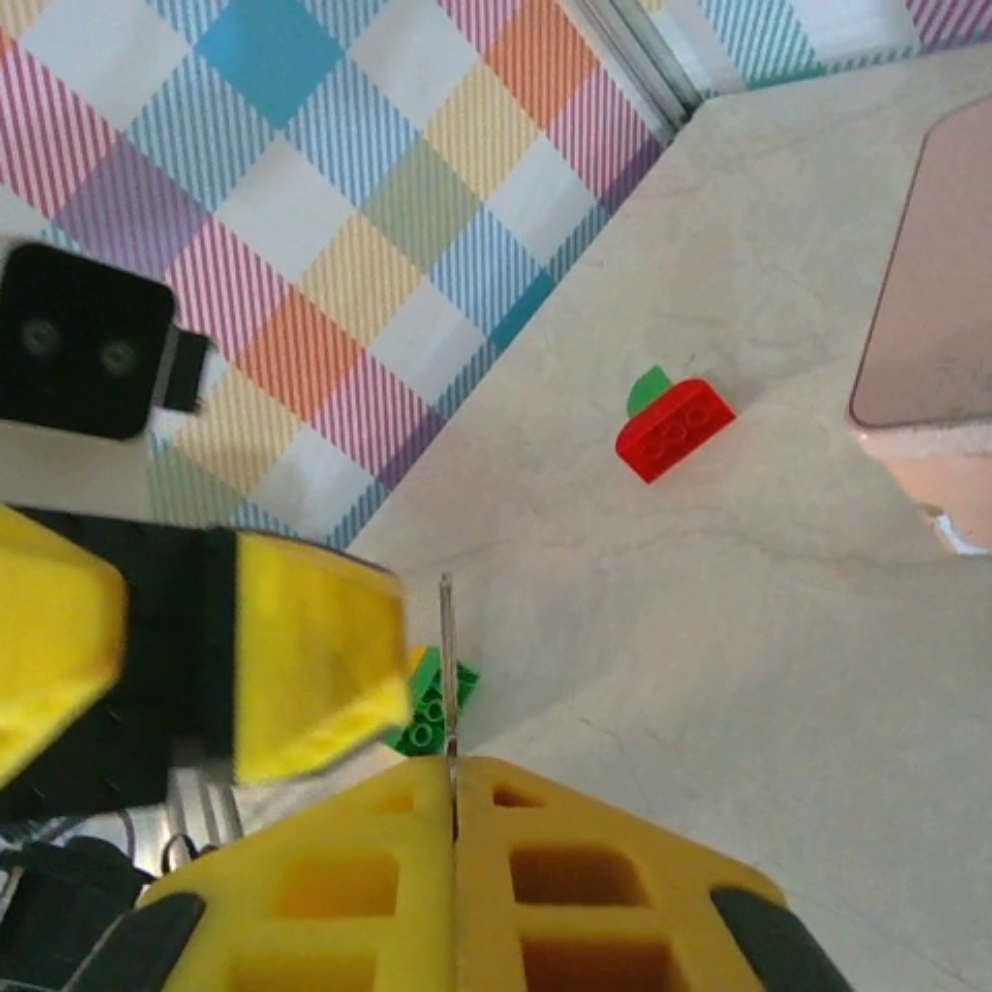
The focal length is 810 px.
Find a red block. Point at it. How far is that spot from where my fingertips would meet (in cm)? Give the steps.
Where the fingertips would meet: at (453, 805), depth ~ 9.3 cm
Red block: at (687, 414), depth ~ 46.2 cm
Ahead = object depth - fingertip depth = 46.2 - 9.3 = 36.9 cm
Right of the fingertips ~ 13.9 cm
Down from the fingertips ~ -8.3 cm
Distance = sqrt(ahead**2 + right**2 + down**2) = sqrt(36.9**2 + 13.9**2 + (-8.3)**2) = 40.3 cm
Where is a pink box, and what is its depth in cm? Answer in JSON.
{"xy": [980, 397], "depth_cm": 26.2}
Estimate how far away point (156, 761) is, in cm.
18.8
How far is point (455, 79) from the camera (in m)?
0.712
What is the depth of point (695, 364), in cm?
51.8
